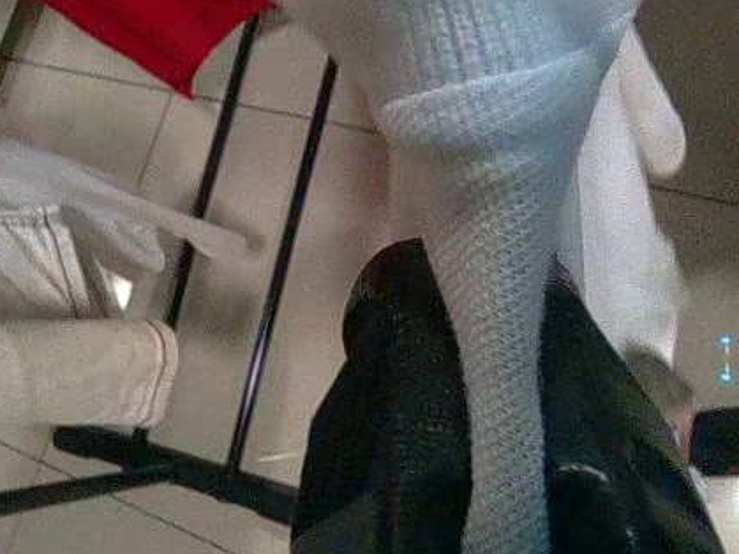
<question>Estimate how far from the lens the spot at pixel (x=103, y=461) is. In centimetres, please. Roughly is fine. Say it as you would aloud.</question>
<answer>Ninety-eight centimetres.</answer>
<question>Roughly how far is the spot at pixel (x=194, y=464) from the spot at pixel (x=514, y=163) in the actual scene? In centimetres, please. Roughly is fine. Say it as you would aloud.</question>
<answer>Ninety centimetres.</answer>
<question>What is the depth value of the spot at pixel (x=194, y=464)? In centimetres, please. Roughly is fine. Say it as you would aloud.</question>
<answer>Ninety centimetres.</answer>
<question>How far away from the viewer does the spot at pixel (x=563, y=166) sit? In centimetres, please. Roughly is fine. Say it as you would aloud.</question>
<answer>Six centimetres.</answer>
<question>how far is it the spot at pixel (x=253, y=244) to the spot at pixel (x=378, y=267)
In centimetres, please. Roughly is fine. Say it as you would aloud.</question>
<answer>Eighty-seven centimetres.</answer>
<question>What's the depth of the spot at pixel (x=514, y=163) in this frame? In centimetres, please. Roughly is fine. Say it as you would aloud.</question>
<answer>Six centimetres.</answer>
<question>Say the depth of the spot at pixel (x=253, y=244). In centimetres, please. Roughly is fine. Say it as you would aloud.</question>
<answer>Ninety-three centimetres.</answer>
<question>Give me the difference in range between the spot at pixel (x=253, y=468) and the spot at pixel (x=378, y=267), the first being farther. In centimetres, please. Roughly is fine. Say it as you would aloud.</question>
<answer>Eighty-one centimetres.</answer>
